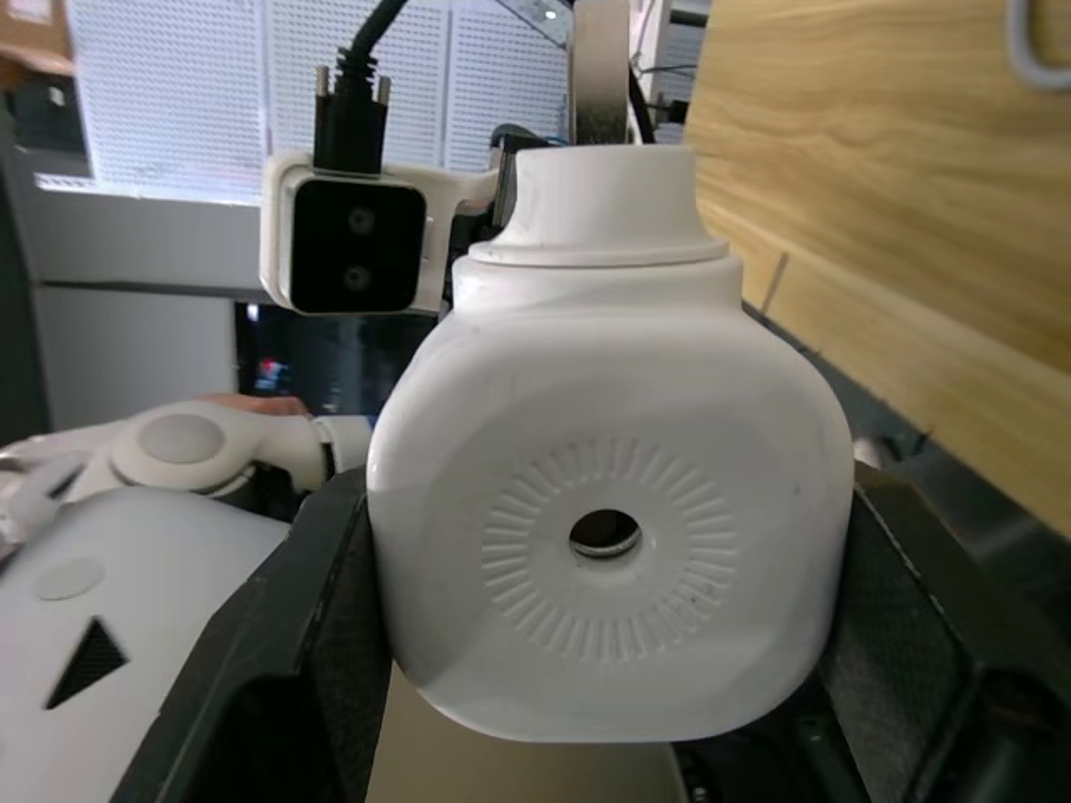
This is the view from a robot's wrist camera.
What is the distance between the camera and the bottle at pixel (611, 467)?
7.4 centimeters.
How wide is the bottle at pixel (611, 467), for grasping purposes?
5.5 centimeters.
